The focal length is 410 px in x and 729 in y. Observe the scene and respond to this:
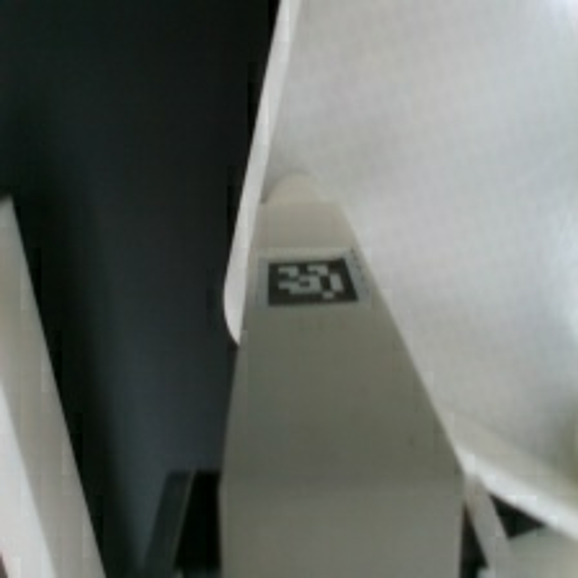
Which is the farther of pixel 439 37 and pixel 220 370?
pixel 220 370

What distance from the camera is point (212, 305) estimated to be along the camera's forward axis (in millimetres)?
191

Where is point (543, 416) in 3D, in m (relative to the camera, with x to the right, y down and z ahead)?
(0.124, 0.037, 0.203)

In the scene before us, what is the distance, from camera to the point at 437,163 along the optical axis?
0.591 ft

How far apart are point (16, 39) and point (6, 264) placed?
5.3 cm

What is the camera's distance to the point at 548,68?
0.174m

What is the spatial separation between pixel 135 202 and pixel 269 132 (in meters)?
0.062

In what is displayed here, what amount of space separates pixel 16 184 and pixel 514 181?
0.221 meters

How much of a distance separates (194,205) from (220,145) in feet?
0.063

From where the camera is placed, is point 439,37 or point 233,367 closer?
point 439,37

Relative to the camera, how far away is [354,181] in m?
0.181

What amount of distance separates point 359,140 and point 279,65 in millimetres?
39

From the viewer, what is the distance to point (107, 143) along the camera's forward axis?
0.582 feet

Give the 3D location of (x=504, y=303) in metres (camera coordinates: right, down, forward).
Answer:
(0.099, 0.005, 0.192)

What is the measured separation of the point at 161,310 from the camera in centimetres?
19.1

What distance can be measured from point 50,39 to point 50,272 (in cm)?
5.8

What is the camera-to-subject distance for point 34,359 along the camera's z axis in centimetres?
18.3

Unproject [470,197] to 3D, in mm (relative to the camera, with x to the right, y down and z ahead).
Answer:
(80, -22, 183)

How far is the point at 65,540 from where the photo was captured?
193 mm

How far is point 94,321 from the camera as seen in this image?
0.191m
